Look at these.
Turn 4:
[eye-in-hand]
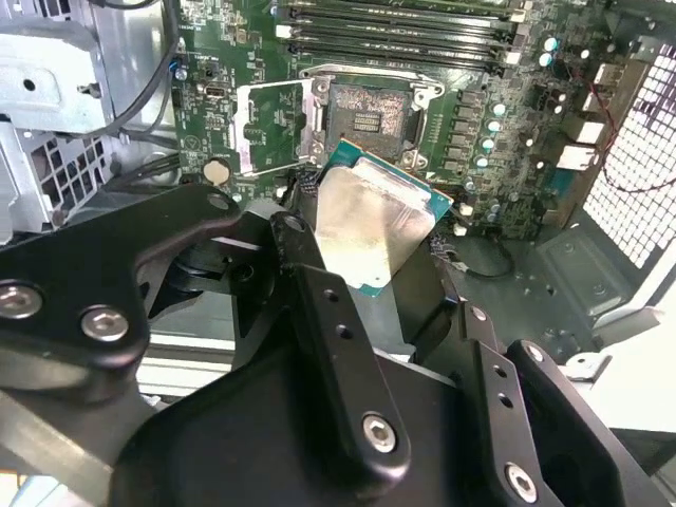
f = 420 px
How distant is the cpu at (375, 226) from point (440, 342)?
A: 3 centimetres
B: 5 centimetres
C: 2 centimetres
B

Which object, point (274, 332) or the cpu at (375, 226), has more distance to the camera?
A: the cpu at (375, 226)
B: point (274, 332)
A

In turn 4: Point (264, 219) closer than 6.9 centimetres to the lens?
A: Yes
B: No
B

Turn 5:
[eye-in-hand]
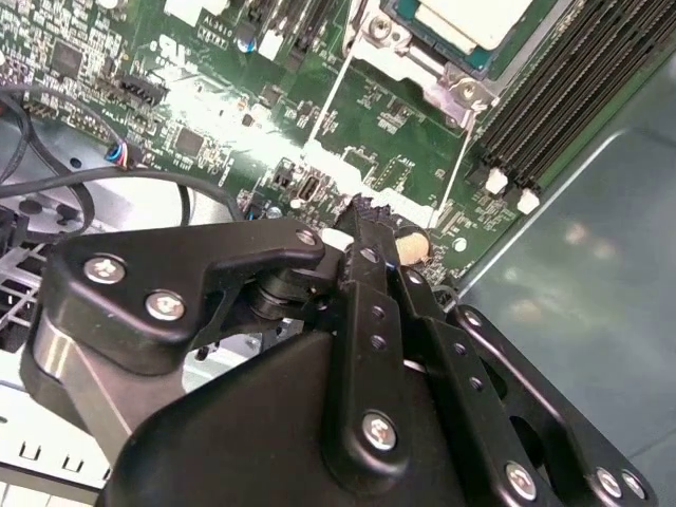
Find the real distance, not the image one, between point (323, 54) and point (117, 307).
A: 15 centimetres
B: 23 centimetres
A

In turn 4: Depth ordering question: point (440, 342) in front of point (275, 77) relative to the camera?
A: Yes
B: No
A

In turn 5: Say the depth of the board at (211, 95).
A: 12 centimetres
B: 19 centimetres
B

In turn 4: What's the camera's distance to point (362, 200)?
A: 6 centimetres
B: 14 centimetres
B

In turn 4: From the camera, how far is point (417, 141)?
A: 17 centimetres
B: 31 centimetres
B

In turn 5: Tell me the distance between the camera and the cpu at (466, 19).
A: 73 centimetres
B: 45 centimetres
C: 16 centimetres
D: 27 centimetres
C

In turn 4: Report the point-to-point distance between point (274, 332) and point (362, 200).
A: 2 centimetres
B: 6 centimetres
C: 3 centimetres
B

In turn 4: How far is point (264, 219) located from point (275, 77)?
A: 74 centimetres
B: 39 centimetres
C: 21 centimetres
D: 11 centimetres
C

